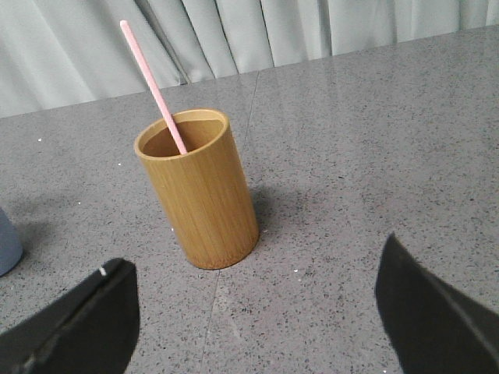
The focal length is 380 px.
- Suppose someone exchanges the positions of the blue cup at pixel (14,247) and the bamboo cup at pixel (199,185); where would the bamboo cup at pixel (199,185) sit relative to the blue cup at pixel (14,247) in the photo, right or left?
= left
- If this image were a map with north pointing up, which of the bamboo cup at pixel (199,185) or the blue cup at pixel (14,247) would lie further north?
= the bamboo cup
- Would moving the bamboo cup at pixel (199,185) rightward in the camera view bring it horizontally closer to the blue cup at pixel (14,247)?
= no
